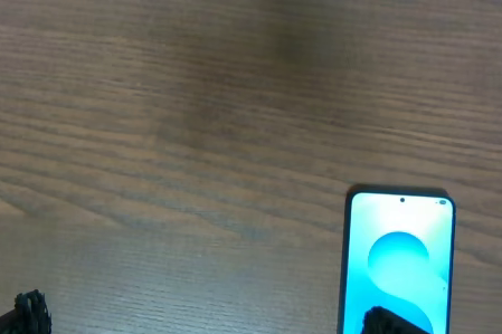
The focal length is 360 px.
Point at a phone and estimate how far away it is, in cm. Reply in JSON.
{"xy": [398, 232], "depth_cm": 25.7}
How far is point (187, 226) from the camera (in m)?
0.268
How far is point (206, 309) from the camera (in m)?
0.267
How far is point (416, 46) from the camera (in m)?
0.268
